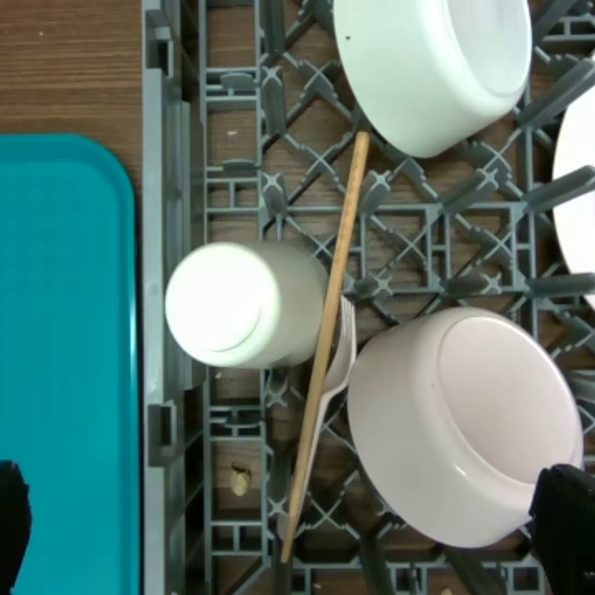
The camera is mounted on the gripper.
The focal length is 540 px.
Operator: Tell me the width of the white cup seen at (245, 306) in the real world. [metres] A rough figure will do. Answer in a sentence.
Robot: In reality, the white cup seen at (245, 306) is 0.06 metres wide.
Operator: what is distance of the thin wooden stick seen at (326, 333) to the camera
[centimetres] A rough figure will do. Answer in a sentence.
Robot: The thin wooden stick seen at (326, 333) sits 29 centimetres from the camera.
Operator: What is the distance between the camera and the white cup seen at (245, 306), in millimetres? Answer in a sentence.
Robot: Seen from the camera, the white cup seen at (245, 306) lies at a depth of 238 millimetres.
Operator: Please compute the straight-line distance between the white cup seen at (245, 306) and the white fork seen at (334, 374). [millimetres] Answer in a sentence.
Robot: The estimated distance from the white fork seen at (334, 374) to the white cup seen at (245, 306) is 80 millimetres.
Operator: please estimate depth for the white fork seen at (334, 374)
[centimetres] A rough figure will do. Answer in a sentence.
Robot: Looking through the camera, the white fork seen at (334, 374) is about 29 centimetres away.
